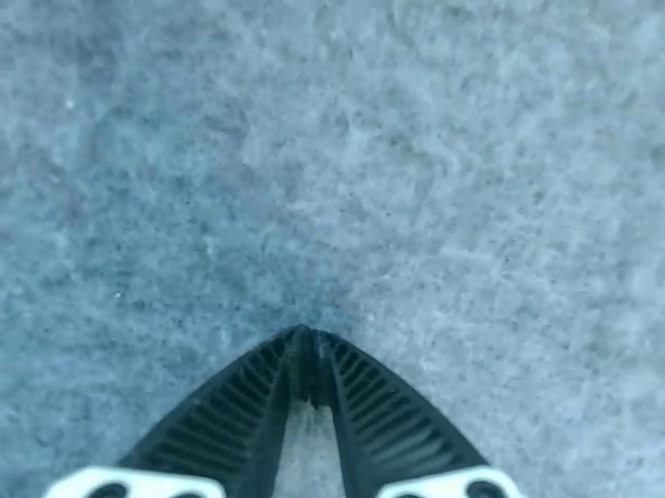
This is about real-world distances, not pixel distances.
Distance between point (x=157, y=161) and point (x=534, y=399) please
Round it.
12 centimeters.
Camera distance of point (x=557, y=150)? Round it.
13 centimeters.
Is point (x=538, y=210) further away from the camera than point (x=250, y=453)? Yes or no?
Yes.
So how far away from us is point (x=534, y=399) in this picture? Round it.
13 centimeters.
In the actual world, point (x=557, y=150) is how far from point (x=458, y=151)? Round it.
3 centimeters.
distance from camera to point (x=157, y=161)? Round it.
12 centimeters.
How far off is point (x=403, y=33) from whoever took this picture? Round it.
13 centimeters.
